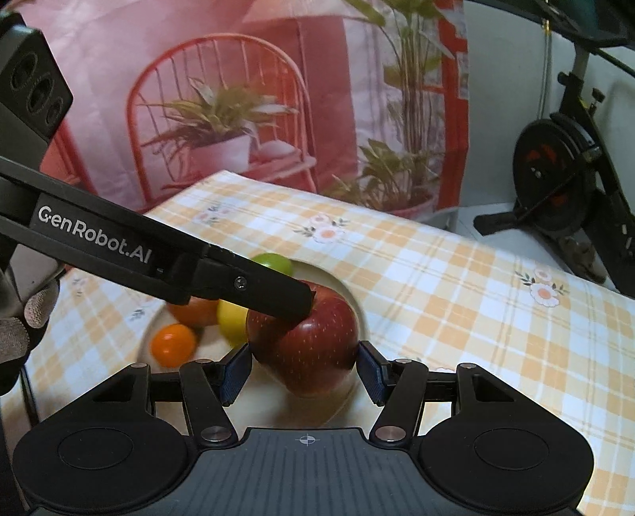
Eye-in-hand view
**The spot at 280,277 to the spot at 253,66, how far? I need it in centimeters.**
Roughly 59.1 centimeters

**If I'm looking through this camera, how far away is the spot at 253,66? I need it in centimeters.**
Roughly 49.9 centimeters

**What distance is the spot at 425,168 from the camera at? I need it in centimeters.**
Roughly 76.6 centimeters

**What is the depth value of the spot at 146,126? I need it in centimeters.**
Roughly 51.0 centimeters

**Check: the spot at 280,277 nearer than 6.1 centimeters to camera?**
No

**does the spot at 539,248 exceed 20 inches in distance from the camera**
Yes

